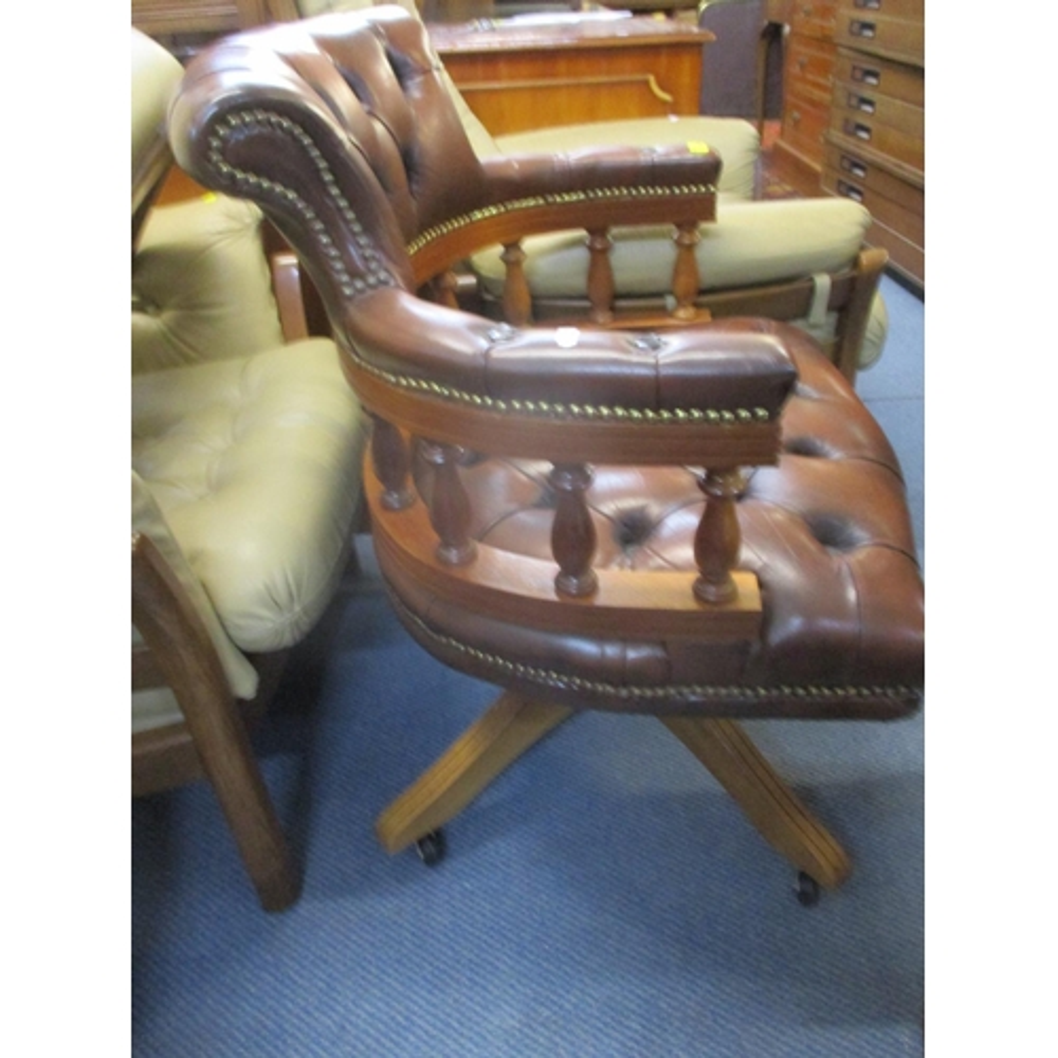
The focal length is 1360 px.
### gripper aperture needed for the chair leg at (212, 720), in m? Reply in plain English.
In reality, the chair leg at (212, 720) is 0.051 meters wide.

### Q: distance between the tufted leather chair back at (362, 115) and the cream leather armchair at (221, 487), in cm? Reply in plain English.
From the tufted leather chair back at (362, 115) to the cream leather armchair at (221, 487) it is 43.3 centimeters.

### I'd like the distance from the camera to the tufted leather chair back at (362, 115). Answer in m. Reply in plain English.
The camera sees the tufted leather chair back at (362, 115) at a depth of 1.338 meters.

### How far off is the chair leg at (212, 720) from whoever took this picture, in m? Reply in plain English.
The chair leg at (212, 720) lies at roughly 1.341 meters from the camera.

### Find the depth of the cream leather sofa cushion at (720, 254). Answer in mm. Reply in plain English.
Measured from the camera, the cream leather sofa cushion at (720, 254) is 1678 millimeters away.

